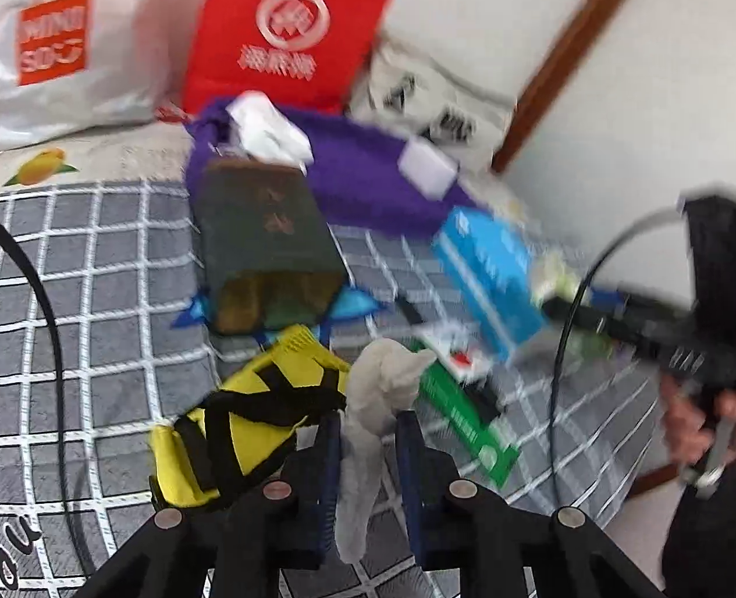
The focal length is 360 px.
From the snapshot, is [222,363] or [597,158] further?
[597,158]

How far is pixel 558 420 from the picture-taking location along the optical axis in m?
0.30

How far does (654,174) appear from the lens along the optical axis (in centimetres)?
52.4

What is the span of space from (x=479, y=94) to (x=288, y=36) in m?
0.36

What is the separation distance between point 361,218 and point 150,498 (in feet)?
0.95

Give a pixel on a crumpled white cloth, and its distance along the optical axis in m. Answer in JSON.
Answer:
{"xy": [382, 387], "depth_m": 0.131}

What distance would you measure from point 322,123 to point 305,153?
4.66 inches

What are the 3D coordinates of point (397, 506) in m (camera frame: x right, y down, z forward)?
(0.018, 0.126, 0.190)

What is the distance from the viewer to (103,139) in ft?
0.96

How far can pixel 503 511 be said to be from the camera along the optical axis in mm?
63

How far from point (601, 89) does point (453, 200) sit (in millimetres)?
562

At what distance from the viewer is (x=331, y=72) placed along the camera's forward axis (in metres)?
0.41

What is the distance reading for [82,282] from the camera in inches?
7.42

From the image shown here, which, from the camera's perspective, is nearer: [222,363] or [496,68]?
[222,363]

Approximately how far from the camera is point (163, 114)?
1.156 ft

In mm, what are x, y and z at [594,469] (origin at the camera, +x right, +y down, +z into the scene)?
(224, 161, 269)

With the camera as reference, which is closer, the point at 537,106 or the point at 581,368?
the point at 581,368

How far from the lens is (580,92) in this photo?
63.1cm
